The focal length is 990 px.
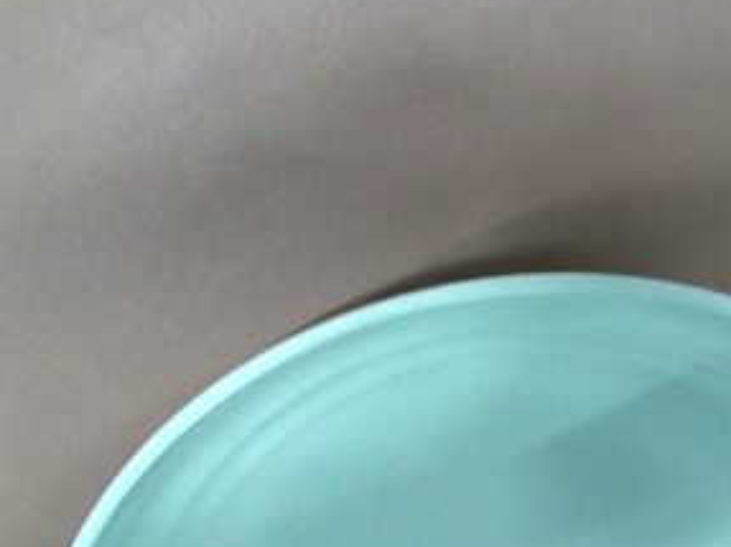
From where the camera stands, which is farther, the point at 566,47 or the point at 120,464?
the point at 120,464

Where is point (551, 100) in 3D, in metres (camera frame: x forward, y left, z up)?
(0.181, -0.034, 0.031)

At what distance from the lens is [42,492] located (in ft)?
0.664

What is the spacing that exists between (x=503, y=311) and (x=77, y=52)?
0.292 feet

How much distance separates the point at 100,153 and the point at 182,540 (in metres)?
0.074

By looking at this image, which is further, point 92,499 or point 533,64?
point 92,499

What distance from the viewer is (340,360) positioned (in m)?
0.174

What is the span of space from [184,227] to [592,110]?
79 millimetres

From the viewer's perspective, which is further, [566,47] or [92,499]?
[92,499]

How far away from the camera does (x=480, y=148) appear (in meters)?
0.183

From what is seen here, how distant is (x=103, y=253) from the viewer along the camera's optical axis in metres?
0.191

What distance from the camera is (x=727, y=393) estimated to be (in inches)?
6.95

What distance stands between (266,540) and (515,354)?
62 mm

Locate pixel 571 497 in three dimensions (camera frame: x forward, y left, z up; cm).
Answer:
(18.9, -4.1, -4.4)

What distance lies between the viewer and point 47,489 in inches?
7.96

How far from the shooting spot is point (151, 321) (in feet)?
0.635

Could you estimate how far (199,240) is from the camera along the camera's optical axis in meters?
0.190

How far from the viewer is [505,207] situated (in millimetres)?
185

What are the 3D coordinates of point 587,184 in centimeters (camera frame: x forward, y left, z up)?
(18.3, -4.2, 1.7)

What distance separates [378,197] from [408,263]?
1.4cm
